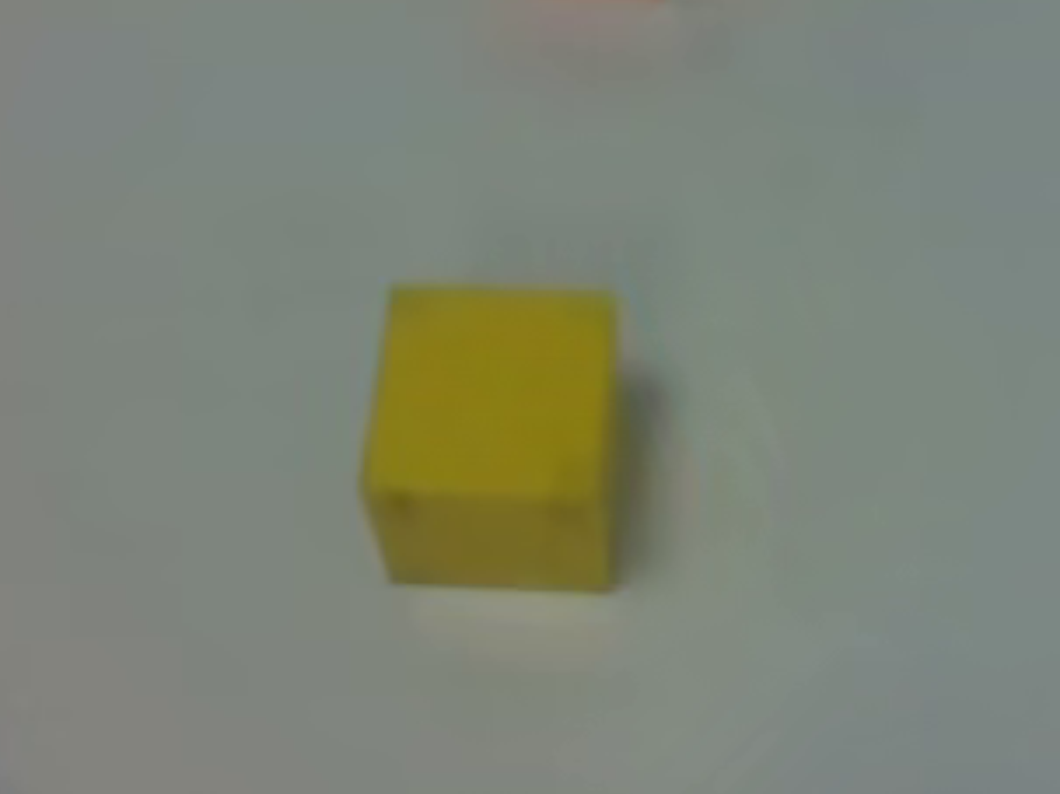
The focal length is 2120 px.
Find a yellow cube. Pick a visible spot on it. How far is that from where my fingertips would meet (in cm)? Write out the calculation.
Where the fingertips would meet: pixel (681, 726), depth ≈ 12.0 cm
Yellow cube: pixel (495, 393), depth ≈ 36.7 cm
Ahead = object depth − fingertip depth = 36.7 − 12.0 = 24.7 cm
Right of the fingertips ≈ -2.7 cm
Down from the fingertips ≈ 0.4 cm
Total distance = √(ahead² + right² + down²) = √(24.7² + (-2.7)² + 0.4²) = 24.9 cm
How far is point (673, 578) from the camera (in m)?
0.390
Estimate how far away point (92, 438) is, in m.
0.409
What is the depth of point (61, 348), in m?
0.421
